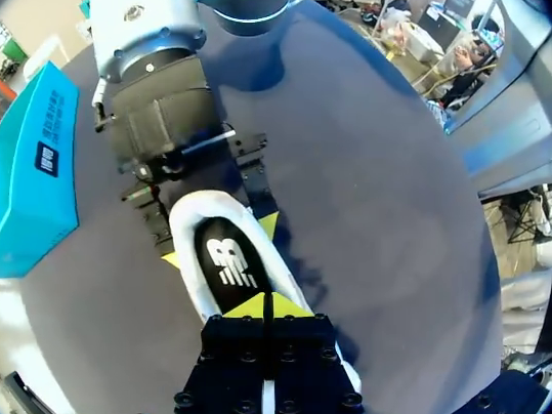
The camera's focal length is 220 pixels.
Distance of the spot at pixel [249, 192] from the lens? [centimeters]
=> 18.4
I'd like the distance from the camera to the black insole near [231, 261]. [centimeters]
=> 19.8
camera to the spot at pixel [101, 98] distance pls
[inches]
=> 5.0
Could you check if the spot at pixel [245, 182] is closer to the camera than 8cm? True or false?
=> False
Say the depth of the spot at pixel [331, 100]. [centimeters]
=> 29.3
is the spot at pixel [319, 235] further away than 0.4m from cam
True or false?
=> False
